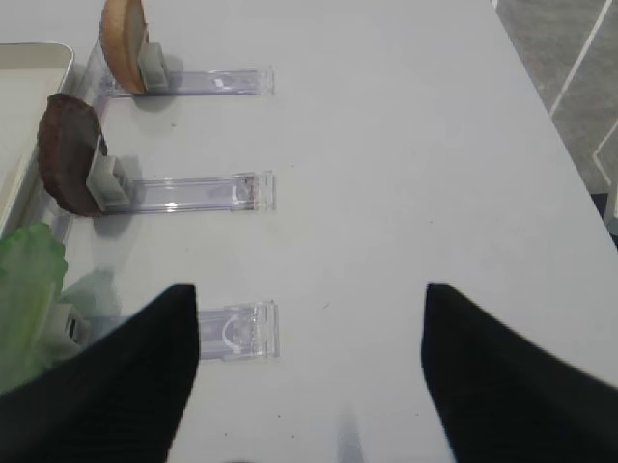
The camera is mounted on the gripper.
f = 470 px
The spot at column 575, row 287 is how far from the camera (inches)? I'd estimate 14.0 in.
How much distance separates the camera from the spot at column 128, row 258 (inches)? Roughly 14.4 in.
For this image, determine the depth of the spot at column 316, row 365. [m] I'd say 0.319 m.
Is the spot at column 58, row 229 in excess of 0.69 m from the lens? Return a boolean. false
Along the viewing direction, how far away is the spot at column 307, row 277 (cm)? About 35.8 cm.
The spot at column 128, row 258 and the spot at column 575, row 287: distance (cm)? They're about 34.0 cm apart.
